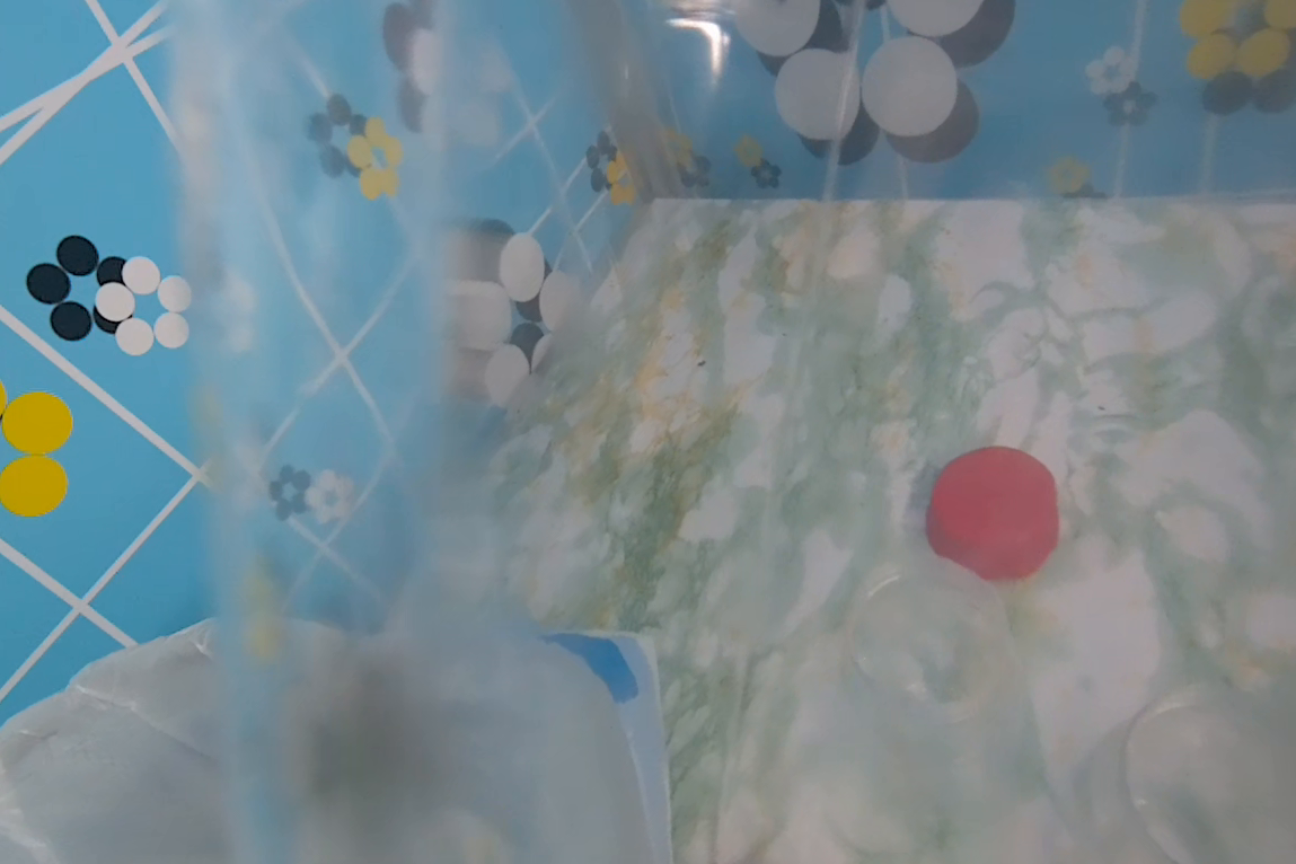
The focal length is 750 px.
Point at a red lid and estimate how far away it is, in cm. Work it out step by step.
Pixel: (995, 495)
Edge pixels: (993, 447), (993, 580)
Apparent size = 580 - 447 = 133 px
Physical size: about 7.8 cm
Distance from the camera = focal length * physical size / apparent size = 750 * 7.8 / 133 = 44.0 cm
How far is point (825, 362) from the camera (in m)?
0.547
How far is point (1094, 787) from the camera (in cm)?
35.3
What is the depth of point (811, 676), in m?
0.433
